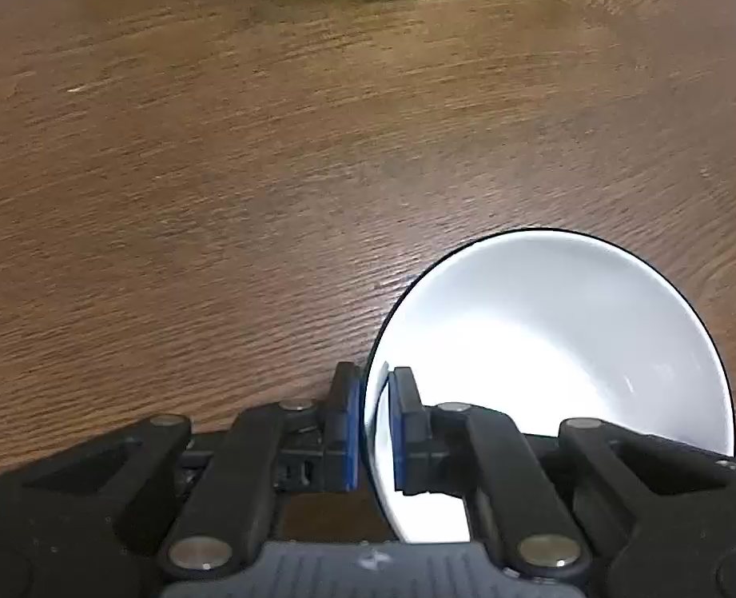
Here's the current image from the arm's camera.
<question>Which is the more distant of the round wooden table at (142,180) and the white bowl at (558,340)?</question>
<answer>The round wooden table.</answer>
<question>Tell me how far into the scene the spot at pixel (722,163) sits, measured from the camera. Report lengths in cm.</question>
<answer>28.9 centimeters.</answer>
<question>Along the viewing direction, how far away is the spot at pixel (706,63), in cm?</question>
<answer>31.9 centimeters.</answer>
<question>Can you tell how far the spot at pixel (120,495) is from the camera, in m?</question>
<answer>0.072 meters.</answer>
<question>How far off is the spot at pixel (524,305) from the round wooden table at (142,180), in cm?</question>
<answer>16.4 centimeters.</answer>
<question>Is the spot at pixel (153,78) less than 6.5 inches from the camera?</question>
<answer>No.</answer>
